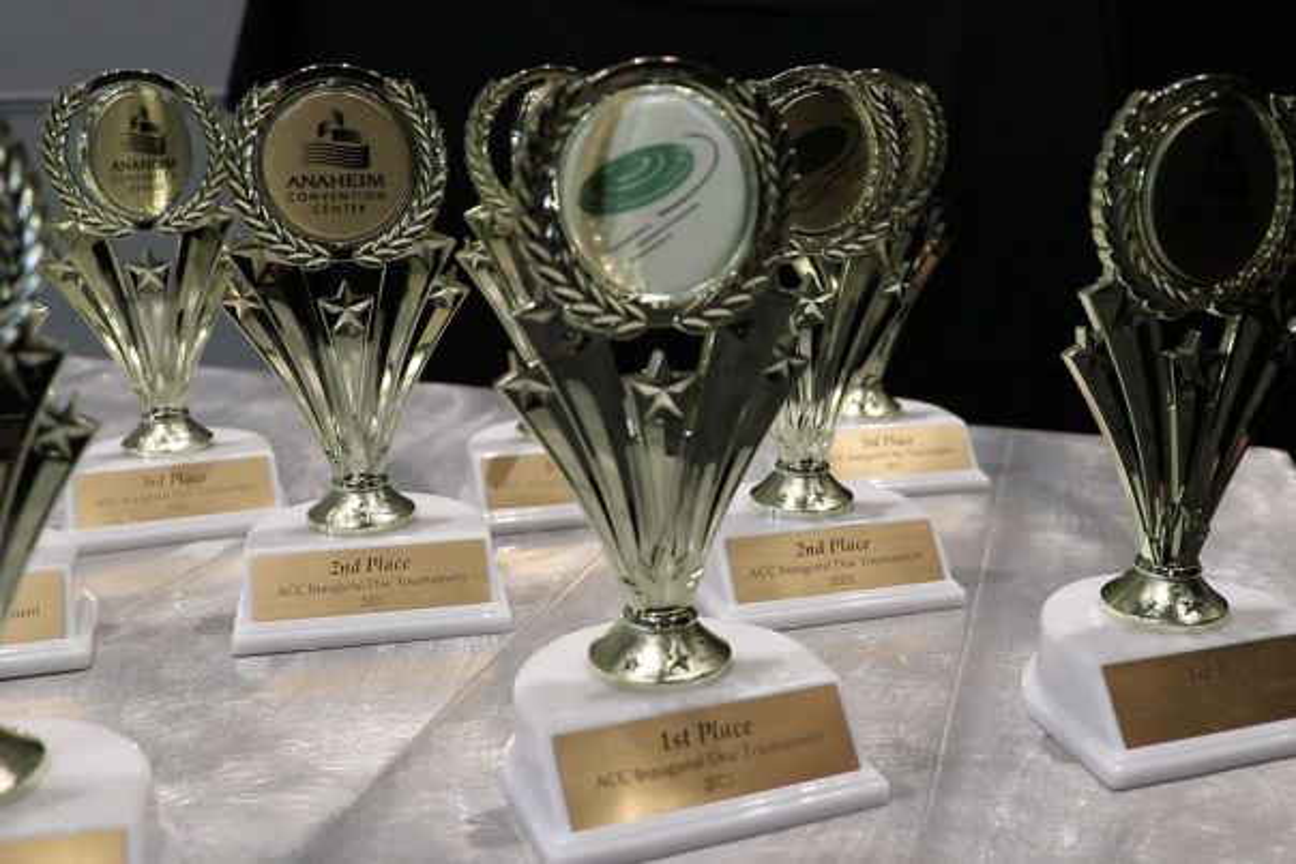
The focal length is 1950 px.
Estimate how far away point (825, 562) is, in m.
0.621
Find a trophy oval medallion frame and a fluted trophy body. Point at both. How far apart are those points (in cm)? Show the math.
Trophy oval medallion frame: pixel (651, 191), depth ≈ 45.2 cm
Fluted trophy body: pixel (636, 271), depth ≈ 45.9 cm
Difference in the image plane ≈ 1.8 cm
Depth difference = 45.9 − 45.2 = 0.7 cm
Distance = √(difference in the image plane² + depth difference²) = √(1.8² + 0.7²) = 1.9 cm
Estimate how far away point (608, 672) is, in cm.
49.1
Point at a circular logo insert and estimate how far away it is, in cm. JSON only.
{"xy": [657, 191], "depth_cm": 45.2}
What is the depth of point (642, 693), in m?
0.484
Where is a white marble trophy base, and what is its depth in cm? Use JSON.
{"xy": [380, 622], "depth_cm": 60.1}
